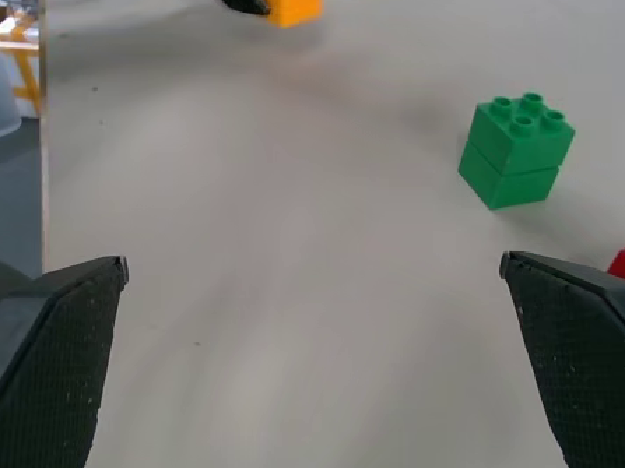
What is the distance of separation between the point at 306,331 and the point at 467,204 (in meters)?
0.105

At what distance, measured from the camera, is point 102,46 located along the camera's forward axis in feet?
1.139

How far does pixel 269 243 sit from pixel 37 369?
16.8 centimetres

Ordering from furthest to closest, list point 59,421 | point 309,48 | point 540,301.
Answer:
point 309,48, point 540,301, point 59,421

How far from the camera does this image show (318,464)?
165 mm

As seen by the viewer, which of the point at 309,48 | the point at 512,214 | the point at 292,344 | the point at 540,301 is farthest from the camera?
the point at 309,48

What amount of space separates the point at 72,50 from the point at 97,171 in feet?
0.418

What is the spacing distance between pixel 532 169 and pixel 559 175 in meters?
0.041

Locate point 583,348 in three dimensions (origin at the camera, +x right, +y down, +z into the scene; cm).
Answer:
(3.8, 1.6, 7.8)

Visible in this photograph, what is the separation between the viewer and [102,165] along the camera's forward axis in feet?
0.872

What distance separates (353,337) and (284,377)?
1.16 inches

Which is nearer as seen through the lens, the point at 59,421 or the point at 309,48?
the point at 59,421

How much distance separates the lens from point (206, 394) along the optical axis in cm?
18.0

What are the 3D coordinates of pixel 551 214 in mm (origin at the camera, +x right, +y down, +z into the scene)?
(108, -9, 255)

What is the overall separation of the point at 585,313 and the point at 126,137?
0.827ft

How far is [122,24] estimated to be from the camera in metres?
0.370

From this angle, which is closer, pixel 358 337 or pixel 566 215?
pixel 358 337

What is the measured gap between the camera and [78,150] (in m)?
0.274

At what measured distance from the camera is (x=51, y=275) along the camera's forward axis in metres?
0.084

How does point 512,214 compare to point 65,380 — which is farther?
point 512,214

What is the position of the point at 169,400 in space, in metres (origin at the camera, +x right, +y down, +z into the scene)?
(-0.046, 0.054, 0.178)

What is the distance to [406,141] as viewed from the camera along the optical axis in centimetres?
29.1

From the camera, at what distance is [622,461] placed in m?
0.070
